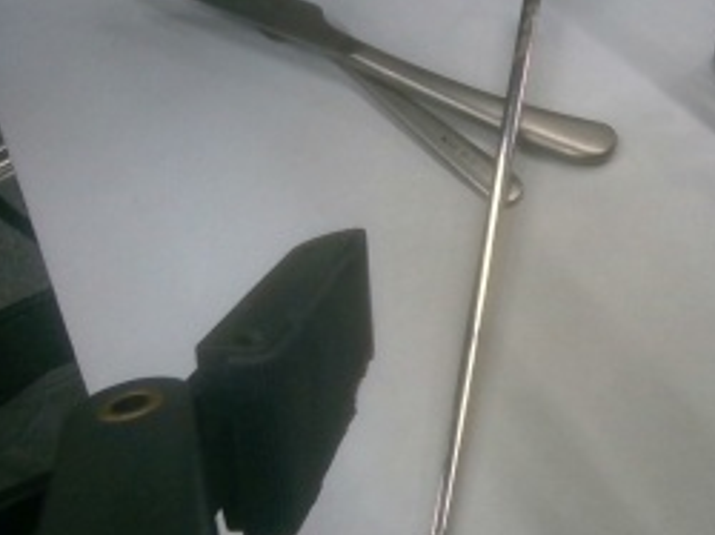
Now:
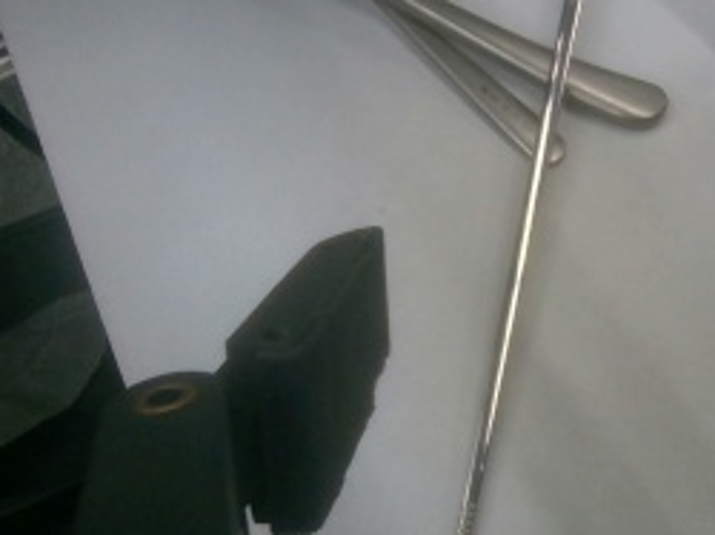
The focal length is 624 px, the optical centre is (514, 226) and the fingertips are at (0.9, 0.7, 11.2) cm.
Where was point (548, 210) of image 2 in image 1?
[508, 247]
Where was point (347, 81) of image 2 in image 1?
[316, 142]
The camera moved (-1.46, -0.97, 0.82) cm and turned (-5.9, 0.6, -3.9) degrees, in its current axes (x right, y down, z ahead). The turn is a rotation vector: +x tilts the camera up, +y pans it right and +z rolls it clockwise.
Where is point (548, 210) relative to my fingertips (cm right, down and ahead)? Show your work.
In image 1: (508, 247)
Lens distortion: small
Corrected for the turn = (508, 247) rotated by (5.9, -0.6, 3.9) degrees = (502, 182)
Shift in x = 502 − 548 = -46 px
Pixels from centre = 502 − 514 = -12 px
Depth = (focal length × move right − pixels from centre × move ahead) ÷ shift = (624 × (-1.46) − (-12) × 0.82) ÷ (-46) = (-911.04 − (-9.84)) ÷ (-46) = -901.2 ÷ (-46) = 19.6 cm
Right of the camera = (x − centre x) × depth ÷ focal length = (548 − 514) × 19.6 ÷ 624 = 1.1 cm
Down from the camera = (y − centre y) × depth ÷ focal length = (210 − 226) × 19.6 ÷ 624 = -0.5 cm
Offset = (right, down, depth) − fingertips = (1.1, -0.5, 19.6) − (0.9, 0.7, 11.2) = (0.2, -1.2, 8.4) cm
Between the fingers? no
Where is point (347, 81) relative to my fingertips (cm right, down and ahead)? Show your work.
In image 1: (316, 142)
Lens distortion: small
Corrected for the turn = (316, 142) rotated by (5.9, -0.6, 3.9) degrees = (313, 61)
Shift in x = 313 − 347 = -34 px
Pixels from centre = 313 − 514 = -201 px
Depth = (focal length × move right − pixels from centre × move ahead) ÷ shift = (624 × (-1.46) − (-201) × 0.82) ÷ (-34) = (-911.04 − (-164.82)) ÷ (-34) = -746.22 ÷ (-34) = 21.9 cm
Right of the camera = (x − centre x) × depth ÷ focal length = (347 − 514) × 21.9 ÷ 624 = -5.9 cm
Down from the camera = (y − centre y) × depth ÷ focal length = (81 − 226) × 21.9 ÷ 624 = -5.1 cm
Offset = (right, down, depth) − fingertips = (-5.9, -5.1, 21.9) − (0.9, 0.7, 11.2) = (-6.8, -5.8, 10.7) cm
Between the fingers? no
